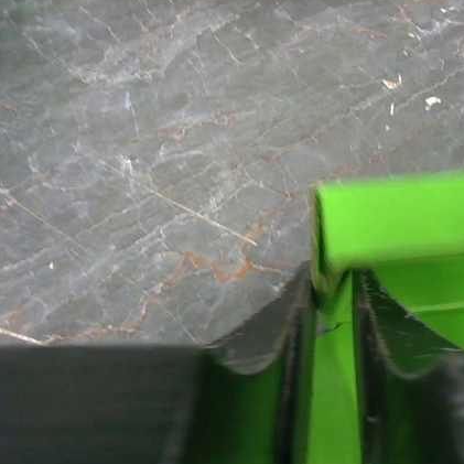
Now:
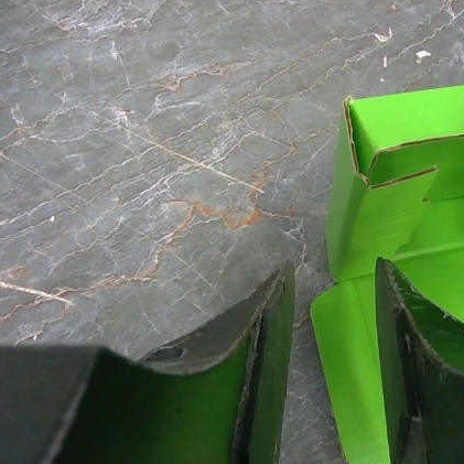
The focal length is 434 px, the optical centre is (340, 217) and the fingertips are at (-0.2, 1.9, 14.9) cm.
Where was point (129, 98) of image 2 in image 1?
[136, 147]
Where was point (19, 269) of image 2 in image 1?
[14, 315]
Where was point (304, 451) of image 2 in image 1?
out of view
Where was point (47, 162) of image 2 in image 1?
[54, 209]
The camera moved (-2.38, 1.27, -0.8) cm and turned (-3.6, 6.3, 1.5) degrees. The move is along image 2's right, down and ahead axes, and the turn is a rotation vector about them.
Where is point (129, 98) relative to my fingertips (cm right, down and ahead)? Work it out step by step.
Same point in image 1: (136, 147)
Lens distortion: small
With the camera's turn undone = (136, 147) rotated by (3.6, -6.3, -1.5) degrees = (69, 120)
Disparity in x = 69 - 129 = -60 px
Pixels from centre = 69 - 340 = -271 px
Depth = (focal length * move right - pixels from centre * move ahead) / disparity = (434 * (-2.38) - (-271) * (-0.8)) / (-60) = (-1032.92 - 216.8) / (-60) = -1249.72 / (-60) = 20.8 cm
Right of the camera = (x - centre x) * depth / focal length = (129 - 340) * 20.8 / 434 = -10.1 cm
Down from the camera = (y - centre y) * depth / focal length = (98 - 217) * 20.8 / 434 = -5.7 cm
Offset = (right, down, depth) - fingertips = (-10.1, -5.7, 20.8) - (-0.2, 1.9, 14.9) = (-9.9, -7.6, 5.9) cm
Between the fingers? no
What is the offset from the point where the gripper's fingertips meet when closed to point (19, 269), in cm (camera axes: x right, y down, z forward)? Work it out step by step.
Same point in image 1: (14, 315)
Lens distortion: small
With the camera's turn undone = (14, 315) rotated by (3.6, -6.3, -1.5) degrees = (-60, 304)
Disparity in x = -60 - 19 = -79 px
Pixels from centre = -60 - 340 = -400 px
Depth = (focal length * move right - pixels from centre * move ahead) / disparity = (434 * (-2.38) - (-400) * (-0.8)) / (-79) = (-1032.92 - 320) / (-79) = -1352.92 / (-79) = 17.1 cm
Right of the camera: about -12.9 cm
Down from the camera: about 2.1 cm
Offset = (right, down, depth) - fingertips = (-12.9, 2.1, 17.1) - (-0.2, 1.9, 14.9) = (-12.7, 0.2, 2.2) cm
Between the fingers? no
